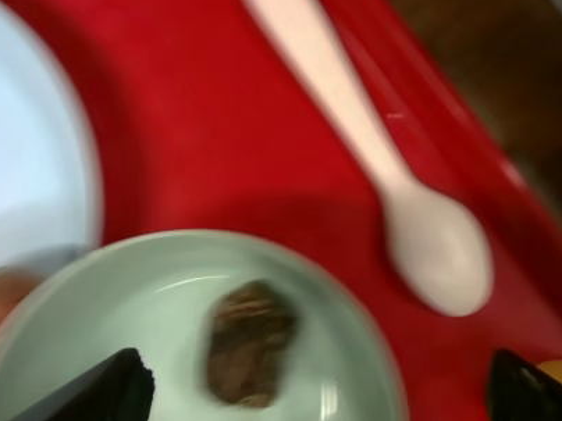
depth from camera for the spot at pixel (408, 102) 7.0 in.
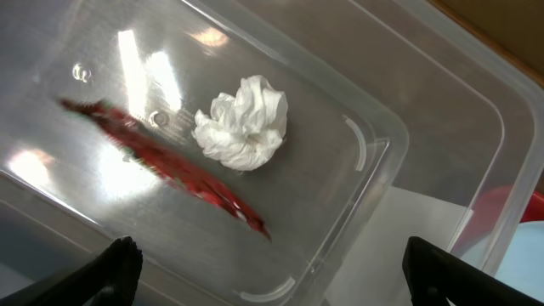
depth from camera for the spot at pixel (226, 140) 5.8 in.
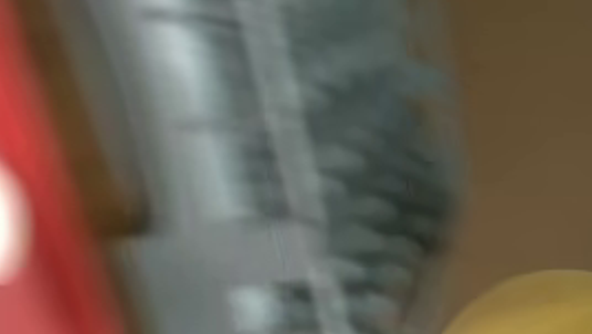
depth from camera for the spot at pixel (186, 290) 15.0 in.
